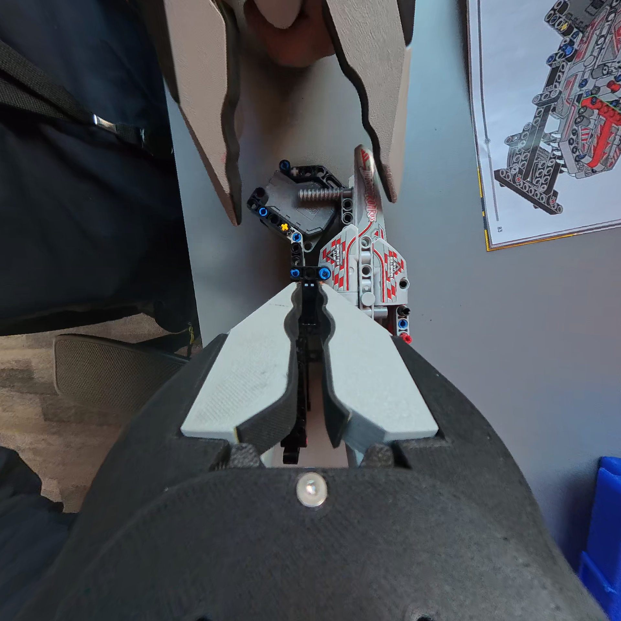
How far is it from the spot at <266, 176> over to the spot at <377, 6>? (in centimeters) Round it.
13 cm.
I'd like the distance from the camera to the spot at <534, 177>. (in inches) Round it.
7 in.
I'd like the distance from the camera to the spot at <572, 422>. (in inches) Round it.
7 in.
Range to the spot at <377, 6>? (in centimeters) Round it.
10 cm.
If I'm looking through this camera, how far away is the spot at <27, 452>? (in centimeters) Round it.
148 cm.
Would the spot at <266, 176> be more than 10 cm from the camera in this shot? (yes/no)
Yes.
